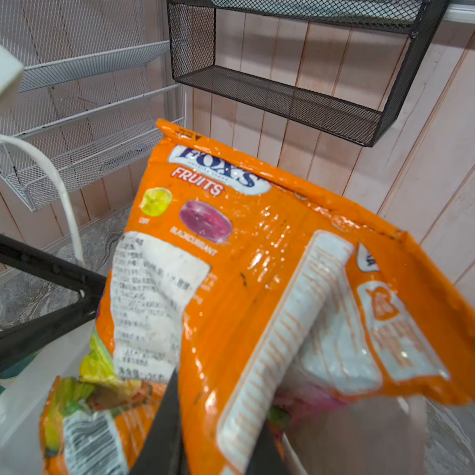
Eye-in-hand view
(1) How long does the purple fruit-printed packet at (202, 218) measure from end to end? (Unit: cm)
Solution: About 2.0 cm.
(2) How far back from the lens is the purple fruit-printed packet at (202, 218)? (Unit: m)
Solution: About 0.099 m.
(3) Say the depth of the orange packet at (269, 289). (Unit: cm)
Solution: About 8.1 cm.
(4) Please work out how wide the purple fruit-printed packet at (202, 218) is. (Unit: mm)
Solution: About 11 mm.
